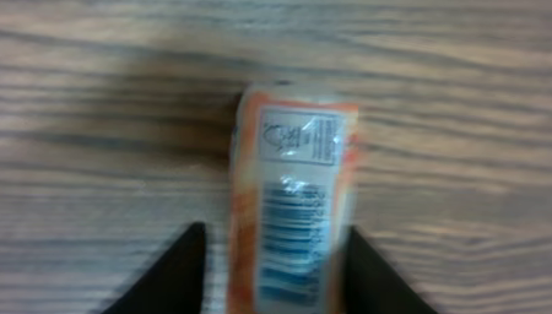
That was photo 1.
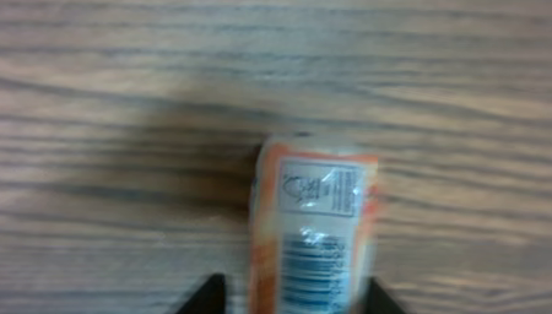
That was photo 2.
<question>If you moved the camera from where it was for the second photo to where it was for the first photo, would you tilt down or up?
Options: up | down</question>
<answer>down</answer>
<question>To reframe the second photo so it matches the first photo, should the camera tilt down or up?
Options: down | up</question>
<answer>down</answer>
